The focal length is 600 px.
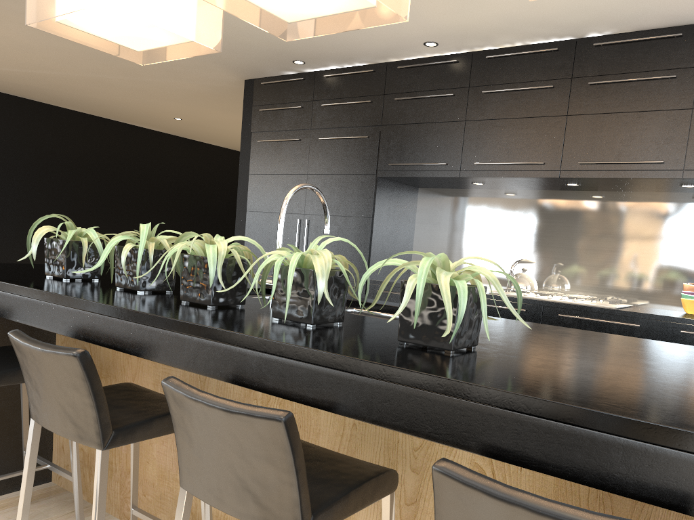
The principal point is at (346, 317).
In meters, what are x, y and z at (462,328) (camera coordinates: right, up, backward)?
(0.26, -0.02, -1.32)

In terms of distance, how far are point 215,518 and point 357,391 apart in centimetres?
138

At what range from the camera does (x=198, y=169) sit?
376 inches

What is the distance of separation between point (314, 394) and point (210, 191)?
360 inches

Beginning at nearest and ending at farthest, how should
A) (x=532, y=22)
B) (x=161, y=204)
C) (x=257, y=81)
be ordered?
(x=532, y=22)
(x=257, y=81)
(x=161, y=204)

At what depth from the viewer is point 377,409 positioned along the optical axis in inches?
44.5

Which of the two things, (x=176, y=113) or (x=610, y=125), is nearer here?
(x=610, y=125)

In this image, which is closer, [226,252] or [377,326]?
[377,326]

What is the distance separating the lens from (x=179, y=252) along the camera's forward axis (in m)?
1.72

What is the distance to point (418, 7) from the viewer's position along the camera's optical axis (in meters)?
3.59

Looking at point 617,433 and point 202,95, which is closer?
point 617,433

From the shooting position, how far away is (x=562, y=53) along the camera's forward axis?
3888 mm

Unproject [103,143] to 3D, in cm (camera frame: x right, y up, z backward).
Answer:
(-333, 238, -819)

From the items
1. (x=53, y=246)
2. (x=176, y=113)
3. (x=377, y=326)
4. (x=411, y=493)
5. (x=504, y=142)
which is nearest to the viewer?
(x=377, y=326)

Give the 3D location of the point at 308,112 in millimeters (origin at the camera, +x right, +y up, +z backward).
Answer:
(-327, 1756, -5115)

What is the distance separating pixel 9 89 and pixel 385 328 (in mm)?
7081

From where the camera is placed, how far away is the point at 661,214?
421 centimetres

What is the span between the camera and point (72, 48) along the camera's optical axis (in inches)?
199

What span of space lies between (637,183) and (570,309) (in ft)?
3.04

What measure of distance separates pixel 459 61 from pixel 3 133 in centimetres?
569

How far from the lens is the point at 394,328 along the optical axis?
166 cm

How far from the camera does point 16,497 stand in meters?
2.77

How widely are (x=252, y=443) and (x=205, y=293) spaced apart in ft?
2.24
